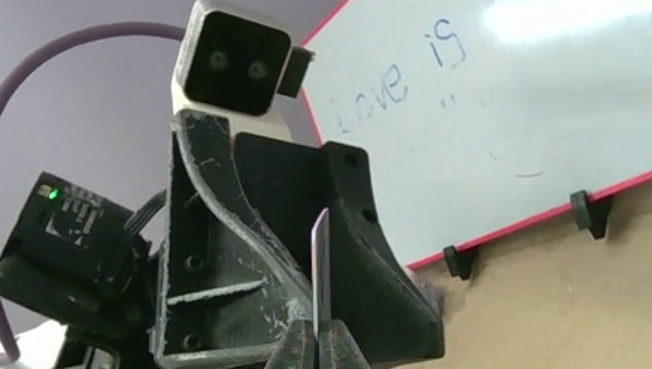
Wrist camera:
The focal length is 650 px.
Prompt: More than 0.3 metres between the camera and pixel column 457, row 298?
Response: yes

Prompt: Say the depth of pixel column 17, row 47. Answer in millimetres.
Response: The depth is 777 millimetres.

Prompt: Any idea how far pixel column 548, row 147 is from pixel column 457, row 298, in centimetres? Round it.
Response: Just about 18 centimetres.

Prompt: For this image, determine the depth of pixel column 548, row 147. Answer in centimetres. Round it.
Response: About 55 centimetres.

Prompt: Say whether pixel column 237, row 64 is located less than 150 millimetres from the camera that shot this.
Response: no

